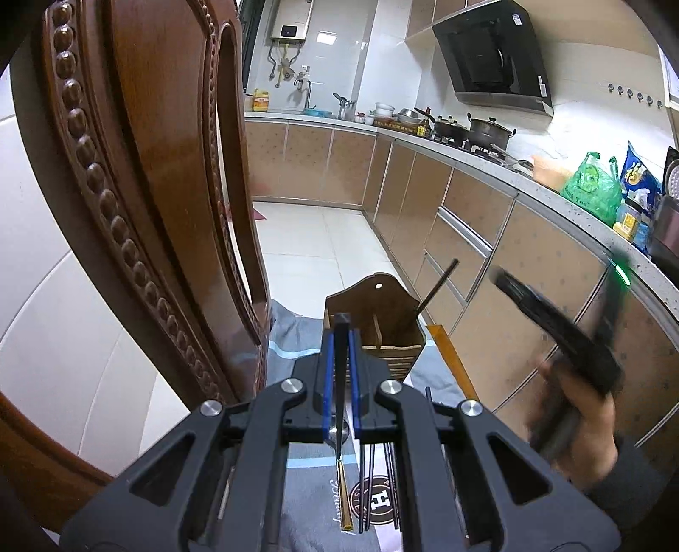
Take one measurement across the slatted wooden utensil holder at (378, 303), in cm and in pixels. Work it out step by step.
Real span ≈ 14.0 cm
Edges: (345, 289), (422, 349)
Apparent span = sqrt((422 - 345)^2 + (349 - 289)^2) = 98 px
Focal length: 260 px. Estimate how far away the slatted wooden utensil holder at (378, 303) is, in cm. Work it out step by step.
Depth = focal length * real span / apparent span = 260 * 14.0 / 98 = 37.1 cm
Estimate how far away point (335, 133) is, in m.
1.93
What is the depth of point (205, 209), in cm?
20.3
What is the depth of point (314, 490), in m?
0.26
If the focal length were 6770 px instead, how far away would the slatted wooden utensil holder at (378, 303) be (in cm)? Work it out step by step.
Depth = focal length * real span / apparent span = 6770 * 14.0 / 98 = 967.1 cm
